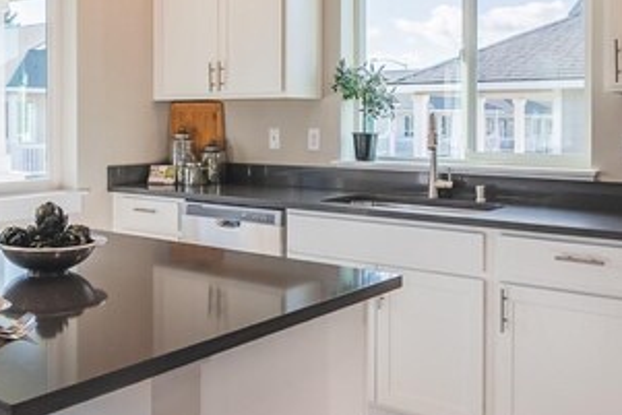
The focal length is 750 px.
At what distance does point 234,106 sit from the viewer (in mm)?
4187

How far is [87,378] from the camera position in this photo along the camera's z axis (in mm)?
1072

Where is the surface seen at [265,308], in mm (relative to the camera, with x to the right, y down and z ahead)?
(-91, 192, 1479)

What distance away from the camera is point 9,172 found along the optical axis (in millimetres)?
3652

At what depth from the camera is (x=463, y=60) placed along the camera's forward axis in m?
3.55

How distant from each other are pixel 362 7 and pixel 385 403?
6.34 feet

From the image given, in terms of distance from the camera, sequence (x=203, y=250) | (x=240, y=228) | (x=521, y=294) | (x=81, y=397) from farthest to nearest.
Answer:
(x=240, y=228) → (x=521, y=294) → (x=203, y=250) → (x=81, y=397)

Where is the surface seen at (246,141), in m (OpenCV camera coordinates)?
(-0.36, -0.37, 4.18)

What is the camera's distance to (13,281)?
1.68 meters

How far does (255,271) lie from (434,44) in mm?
2161

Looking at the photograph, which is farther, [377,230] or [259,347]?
[377,230]

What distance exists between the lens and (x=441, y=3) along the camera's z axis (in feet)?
11.8

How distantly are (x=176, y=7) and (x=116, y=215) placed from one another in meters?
1.18

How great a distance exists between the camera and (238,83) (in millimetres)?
3772

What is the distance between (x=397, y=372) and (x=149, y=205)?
1.53m

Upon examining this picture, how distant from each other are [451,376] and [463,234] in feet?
1.78

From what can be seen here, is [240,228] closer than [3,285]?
No

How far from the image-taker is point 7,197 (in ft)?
11.7

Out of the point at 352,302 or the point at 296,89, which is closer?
the point at 352,302

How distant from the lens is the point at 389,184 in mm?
3672

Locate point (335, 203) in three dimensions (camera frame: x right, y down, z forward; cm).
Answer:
(10, -2, 328)

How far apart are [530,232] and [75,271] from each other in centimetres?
163

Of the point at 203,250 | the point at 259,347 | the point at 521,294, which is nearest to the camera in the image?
the point at 259,347
